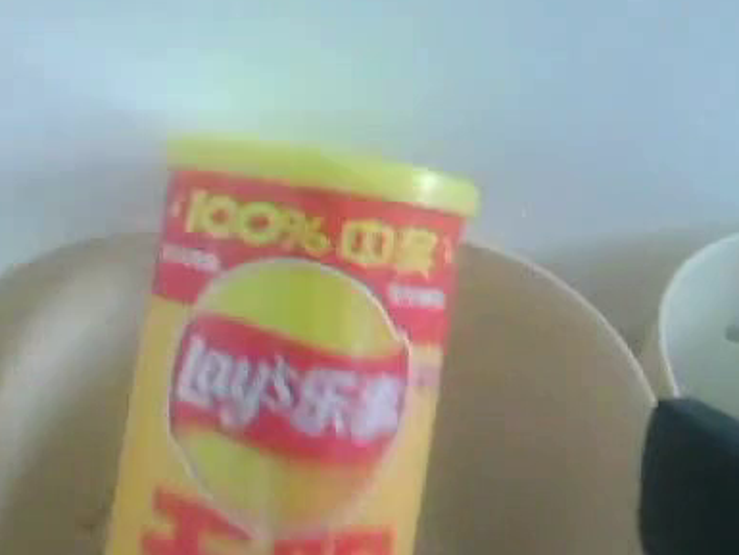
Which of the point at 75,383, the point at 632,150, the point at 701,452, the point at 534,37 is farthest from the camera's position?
the point at 75,383

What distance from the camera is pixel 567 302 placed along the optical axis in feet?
0.850

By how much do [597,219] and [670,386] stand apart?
5.5cm

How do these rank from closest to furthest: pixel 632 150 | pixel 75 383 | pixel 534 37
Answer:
pixel 534 37 < pixel 632 150 < pixel 75 383

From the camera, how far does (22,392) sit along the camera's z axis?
0.267m

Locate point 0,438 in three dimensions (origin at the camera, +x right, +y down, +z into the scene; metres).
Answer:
(-0.105, 0.046, 0.265)

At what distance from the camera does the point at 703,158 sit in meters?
0.259

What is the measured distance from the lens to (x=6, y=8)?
192 mm

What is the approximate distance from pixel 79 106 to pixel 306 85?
0.175 feet

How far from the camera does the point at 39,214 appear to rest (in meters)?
0.246

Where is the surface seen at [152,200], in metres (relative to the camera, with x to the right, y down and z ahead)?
(-0.058, -0.020, 0.247)

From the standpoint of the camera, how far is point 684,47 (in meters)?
0.223

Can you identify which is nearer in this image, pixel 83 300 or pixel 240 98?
pixel 240 98

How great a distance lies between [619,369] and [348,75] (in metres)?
0.101

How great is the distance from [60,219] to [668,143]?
0.528 feet

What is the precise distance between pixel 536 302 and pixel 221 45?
0.110 m

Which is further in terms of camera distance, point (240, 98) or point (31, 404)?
point (31, 404)

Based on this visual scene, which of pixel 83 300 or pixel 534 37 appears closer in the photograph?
pixel 534 37

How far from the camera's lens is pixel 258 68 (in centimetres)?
21.3

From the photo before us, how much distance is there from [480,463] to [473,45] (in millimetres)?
115

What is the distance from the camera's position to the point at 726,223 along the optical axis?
28.4 cm

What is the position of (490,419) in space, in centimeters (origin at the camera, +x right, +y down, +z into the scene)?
(3.2, 3.8, 26.2)

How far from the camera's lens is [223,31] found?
0.203 m
